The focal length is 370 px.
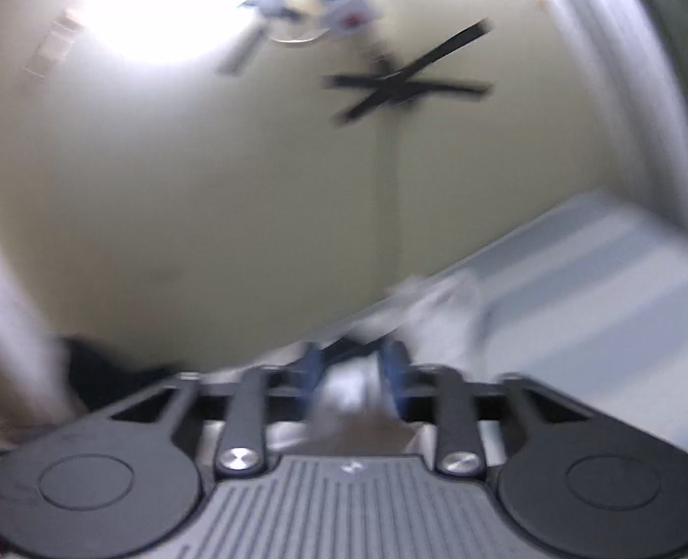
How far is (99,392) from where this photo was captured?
676 millimetres

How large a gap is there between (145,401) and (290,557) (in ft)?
0.18

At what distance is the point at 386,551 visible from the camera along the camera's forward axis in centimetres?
4.0

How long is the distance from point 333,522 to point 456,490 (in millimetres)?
20

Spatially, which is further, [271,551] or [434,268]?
[434,268]

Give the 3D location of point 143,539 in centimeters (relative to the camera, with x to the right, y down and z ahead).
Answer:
(-2.8, 3.6, 3.7)

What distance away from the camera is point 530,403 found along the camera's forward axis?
0.08 meters

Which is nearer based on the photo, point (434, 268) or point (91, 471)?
point (91, 471)

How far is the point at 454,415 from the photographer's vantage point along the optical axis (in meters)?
0.07

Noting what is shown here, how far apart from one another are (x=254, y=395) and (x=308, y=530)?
0.04 m

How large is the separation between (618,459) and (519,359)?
35.0 centimetres

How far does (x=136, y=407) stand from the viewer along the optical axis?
7.5cm

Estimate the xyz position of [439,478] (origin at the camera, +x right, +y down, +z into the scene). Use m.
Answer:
(0.016, 0.033, 0.055)

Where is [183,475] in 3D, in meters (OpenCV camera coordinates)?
(-0.027, 0.032, 0.052)

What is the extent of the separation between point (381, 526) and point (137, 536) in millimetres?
35

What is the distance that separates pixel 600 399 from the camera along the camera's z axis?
25.7 centimetres

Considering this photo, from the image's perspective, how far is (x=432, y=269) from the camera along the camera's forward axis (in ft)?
2.15

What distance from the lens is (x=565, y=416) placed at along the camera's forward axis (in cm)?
7.1

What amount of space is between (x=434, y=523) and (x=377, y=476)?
0.01 metres

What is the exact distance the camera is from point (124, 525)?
0.127 feet

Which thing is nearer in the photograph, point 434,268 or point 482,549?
point 482,549
